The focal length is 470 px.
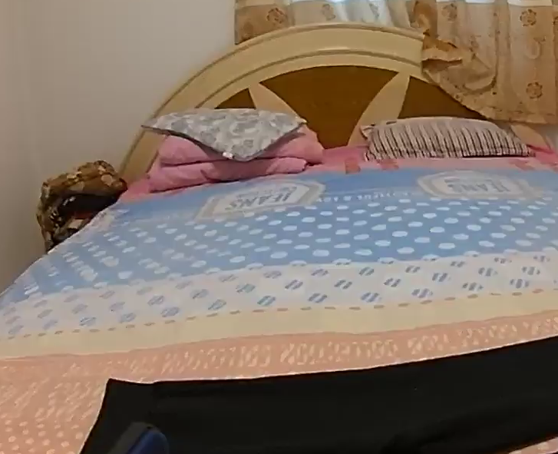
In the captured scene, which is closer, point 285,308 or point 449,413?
point 449,413

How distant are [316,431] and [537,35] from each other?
6.620 ft

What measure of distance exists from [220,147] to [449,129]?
82.8cm

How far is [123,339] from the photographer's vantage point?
618 mm

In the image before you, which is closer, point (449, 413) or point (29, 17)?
point (449, 413)

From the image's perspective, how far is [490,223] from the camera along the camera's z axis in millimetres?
886

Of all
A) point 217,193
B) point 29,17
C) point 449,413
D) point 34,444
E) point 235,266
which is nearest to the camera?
point 449,413

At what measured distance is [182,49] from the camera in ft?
6.380

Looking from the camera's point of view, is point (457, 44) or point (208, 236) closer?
point (208, 236)

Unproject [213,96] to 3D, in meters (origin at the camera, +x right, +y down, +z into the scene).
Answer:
(-0.287, -0.555, 1.951)

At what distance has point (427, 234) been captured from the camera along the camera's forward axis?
868 millimetres

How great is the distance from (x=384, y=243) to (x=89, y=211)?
1.328m

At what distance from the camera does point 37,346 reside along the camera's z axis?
0.627 m

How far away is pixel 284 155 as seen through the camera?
1.573 meters

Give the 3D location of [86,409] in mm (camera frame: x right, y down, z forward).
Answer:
(-223, 193, 471)

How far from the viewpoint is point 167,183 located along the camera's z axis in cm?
155.1

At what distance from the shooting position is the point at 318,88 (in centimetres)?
190.8

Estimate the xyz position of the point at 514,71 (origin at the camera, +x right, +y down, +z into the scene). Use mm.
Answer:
(978, -711, 1790)

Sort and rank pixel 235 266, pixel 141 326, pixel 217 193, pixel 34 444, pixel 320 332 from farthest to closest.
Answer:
pixel 217 193, pixel 235 266, pixel 141 326, pixel 320 332, pixel 34 444

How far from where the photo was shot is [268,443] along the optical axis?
1.165 ft

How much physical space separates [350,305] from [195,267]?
1.081 feet

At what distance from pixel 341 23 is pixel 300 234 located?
1247mm

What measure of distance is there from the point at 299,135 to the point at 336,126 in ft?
1.211
